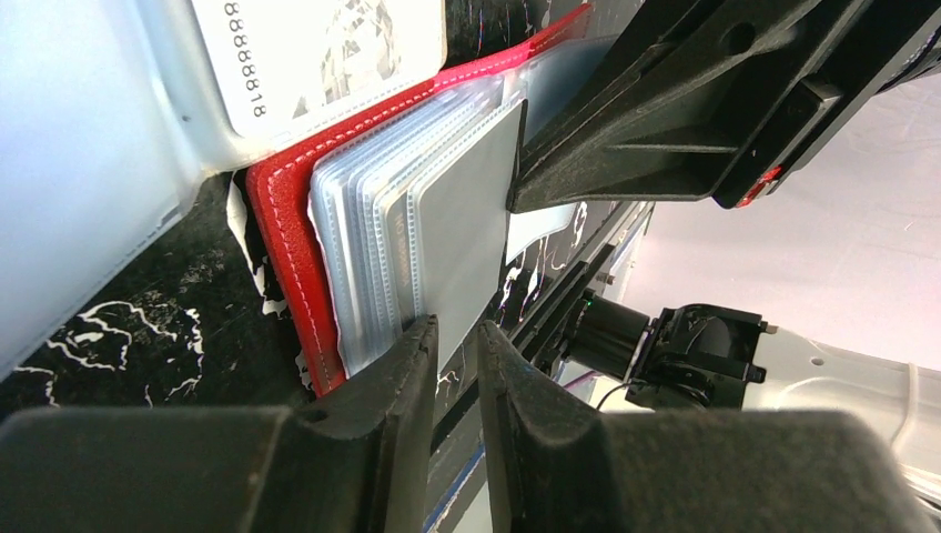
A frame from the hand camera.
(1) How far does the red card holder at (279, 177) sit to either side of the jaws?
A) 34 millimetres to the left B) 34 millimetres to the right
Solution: A
